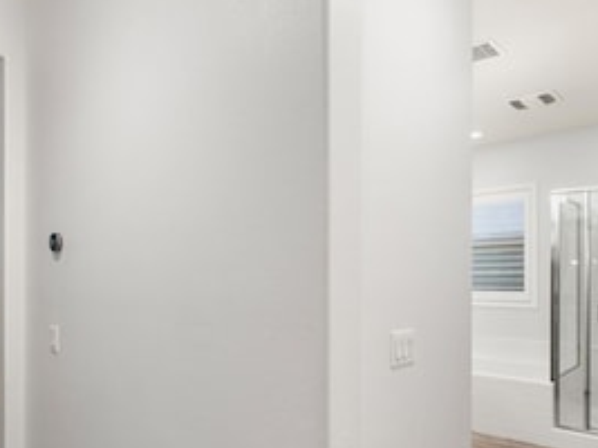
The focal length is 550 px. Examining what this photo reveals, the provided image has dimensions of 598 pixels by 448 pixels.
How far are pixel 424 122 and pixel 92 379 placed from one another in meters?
1.52

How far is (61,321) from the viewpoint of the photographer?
2.20 meters

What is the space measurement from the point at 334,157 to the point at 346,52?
10.4 inches

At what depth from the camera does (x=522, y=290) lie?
209 inches

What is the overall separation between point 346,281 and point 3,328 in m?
1.83

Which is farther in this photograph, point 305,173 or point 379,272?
point 379,272

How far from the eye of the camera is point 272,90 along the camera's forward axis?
1467 millimetres

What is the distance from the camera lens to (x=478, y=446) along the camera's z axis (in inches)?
167

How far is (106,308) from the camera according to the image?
1.96m

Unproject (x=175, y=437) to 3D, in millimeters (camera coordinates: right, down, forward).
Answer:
(-391, 672, 1640)

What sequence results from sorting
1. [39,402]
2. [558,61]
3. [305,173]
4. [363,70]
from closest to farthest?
[305,173] < [363,70] < [39,402] < [558,61]

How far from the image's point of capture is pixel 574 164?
510cm

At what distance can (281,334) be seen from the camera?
1.39 m

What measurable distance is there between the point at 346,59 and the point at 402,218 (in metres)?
0.59

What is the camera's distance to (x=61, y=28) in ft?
7.61

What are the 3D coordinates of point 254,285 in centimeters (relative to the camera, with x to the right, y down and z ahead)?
(-13, 17, 147)

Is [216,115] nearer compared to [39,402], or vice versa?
[216,115]

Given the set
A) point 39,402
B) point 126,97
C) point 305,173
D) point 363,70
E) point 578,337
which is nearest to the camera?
point 305,173

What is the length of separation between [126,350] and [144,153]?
27.0 inches

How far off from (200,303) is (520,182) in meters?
4.42

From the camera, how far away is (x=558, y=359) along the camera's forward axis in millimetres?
4643

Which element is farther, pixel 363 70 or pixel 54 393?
pixel 54 393

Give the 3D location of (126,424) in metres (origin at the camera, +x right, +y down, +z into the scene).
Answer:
(-0.61, 0.71, 1.83)
